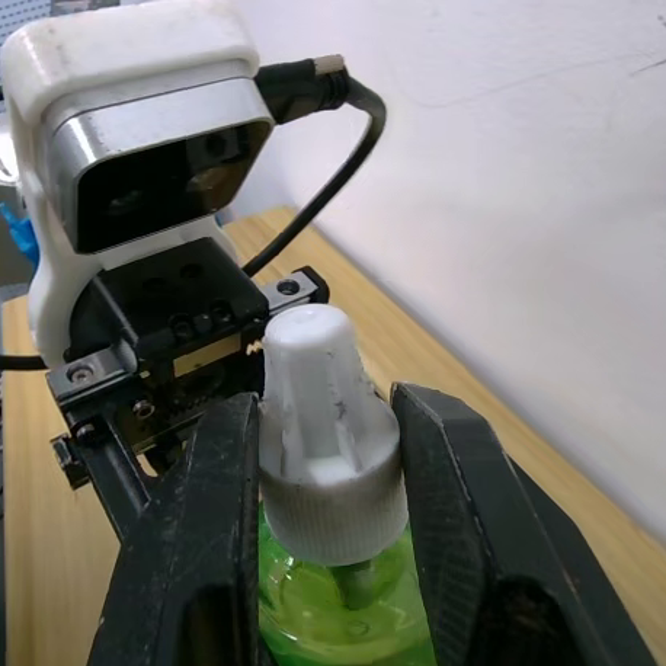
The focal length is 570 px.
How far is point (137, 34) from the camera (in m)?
0.095
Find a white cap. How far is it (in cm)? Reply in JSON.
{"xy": [332, 487], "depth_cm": 8.9}
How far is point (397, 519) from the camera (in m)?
0.099
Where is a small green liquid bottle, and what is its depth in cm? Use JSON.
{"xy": [335, 650], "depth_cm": 11.3}
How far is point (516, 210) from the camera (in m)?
0.328
